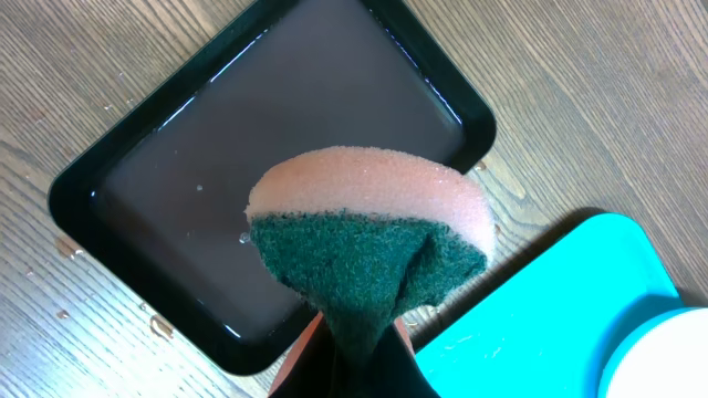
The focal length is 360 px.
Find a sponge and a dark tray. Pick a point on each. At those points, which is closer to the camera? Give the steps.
Sponge: pixel (370, 219), depth ≈ 6.4 cm
Dark tray: pixel (124, 206), depth ≈ 26.3 cm
Compare the depths: 6.4 < 26.3
Closer to the camera: sponge
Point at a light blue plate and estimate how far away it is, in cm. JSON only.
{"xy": [527, 347], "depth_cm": 33.4}
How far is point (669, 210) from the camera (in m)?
0.356
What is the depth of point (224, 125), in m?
0.272
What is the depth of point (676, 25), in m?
0.342
